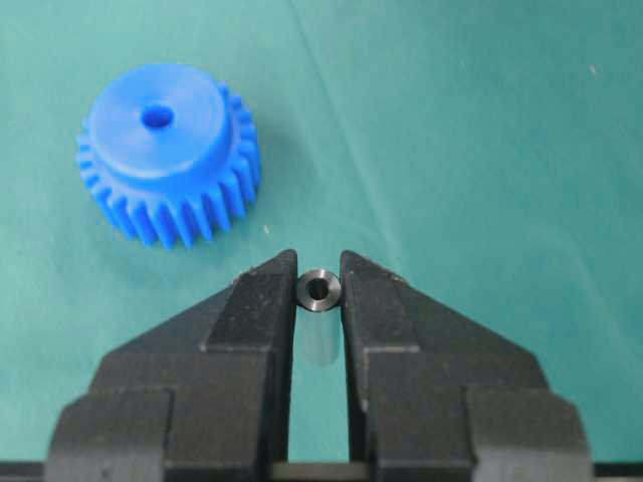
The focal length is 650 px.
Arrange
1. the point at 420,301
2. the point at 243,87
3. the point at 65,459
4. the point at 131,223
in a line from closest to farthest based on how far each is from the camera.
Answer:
1. the point at 65,459
2. the point at 420,301
3. the point at 131,223
4. the point at 243,87

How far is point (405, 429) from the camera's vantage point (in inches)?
3.22

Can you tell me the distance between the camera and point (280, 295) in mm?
120

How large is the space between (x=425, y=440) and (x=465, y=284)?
0.711 feet

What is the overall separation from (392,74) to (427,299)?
0.813 ft

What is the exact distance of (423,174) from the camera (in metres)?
0.32

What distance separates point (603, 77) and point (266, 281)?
284 mm

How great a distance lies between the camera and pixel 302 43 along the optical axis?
0.35 m

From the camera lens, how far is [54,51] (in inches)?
13.89

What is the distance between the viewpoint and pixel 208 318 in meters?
0.11

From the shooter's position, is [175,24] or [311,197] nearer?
[311,197]

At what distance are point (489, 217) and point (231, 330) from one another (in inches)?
8.86

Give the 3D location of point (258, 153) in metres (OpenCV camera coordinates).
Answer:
(-0.027, -0.045, 0.301)

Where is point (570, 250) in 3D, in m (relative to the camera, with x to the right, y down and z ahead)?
(0.115, 0.000, 0.296)

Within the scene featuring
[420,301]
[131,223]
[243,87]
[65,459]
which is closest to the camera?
[65,459]

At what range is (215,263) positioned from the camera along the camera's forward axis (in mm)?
295

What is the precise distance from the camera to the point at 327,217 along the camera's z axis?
305 mm

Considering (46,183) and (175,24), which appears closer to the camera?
(46,183)

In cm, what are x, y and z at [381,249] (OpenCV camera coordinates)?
(2.9, 0.0, 29.7)

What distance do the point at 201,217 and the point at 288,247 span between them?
42mm

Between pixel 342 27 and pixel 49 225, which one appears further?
pixel 342 27

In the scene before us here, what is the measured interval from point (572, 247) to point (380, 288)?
202mm

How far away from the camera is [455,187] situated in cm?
31.2
